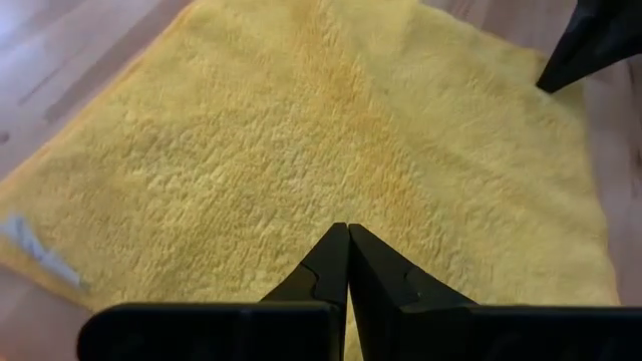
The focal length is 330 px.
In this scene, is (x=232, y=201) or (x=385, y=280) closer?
(x=385, y=280)

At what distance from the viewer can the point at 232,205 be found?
5.90 inches

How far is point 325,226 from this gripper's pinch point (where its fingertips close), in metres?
0.047

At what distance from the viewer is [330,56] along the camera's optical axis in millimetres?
201

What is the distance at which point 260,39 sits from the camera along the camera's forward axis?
0.195 m

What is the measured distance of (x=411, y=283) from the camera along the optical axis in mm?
65

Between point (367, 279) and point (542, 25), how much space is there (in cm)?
31.6

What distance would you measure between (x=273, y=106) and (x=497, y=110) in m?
0.151

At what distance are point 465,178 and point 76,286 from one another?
19.3 centimetres

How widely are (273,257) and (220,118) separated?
7.7 cm

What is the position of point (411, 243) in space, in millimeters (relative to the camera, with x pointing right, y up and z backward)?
(44, -30, -162)

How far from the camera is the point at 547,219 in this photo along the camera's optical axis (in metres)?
0.189

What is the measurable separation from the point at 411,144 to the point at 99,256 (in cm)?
16.0

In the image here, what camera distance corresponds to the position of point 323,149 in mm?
174

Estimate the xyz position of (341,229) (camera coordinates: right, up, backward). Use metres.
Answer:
(0.006, -0.014, -0.099)

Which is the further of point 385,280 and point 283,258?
point 283,258

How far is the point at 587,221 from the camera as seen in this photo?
19.7cm

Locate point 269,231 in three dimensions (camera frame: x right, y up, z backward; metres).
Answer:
(-0.025, -0.022, -0.149)

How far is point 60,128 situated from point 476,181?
0.215m

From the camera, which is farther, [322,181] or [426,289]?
[322,181]

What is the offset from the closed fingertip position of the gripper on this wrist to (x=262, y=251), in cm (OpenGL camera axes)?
(-3.7, -1.1, -3.5)

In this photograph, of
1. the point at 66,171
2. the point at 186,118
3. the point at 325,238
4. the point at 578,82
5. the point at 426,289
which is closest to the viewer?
the point at 426,289

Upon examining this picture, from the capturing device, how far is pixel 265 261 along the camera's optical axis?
143mm

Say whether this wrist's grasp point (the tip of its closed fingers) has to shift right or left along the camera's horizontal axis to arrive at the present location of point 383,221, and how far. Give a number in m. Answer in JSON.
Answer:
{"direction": "right", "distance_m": 0.020}

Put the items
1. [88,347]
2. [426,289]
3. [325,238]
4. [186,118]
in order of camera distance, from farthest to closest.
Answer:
[186,118] → [325,238] → [426,289] → [88,347]

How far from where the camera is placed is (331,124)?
0.181m

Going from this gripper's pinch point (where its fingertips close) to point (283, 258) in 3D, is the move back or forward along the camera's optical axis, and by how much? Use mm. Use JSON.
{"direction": "forward", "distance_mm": 35}
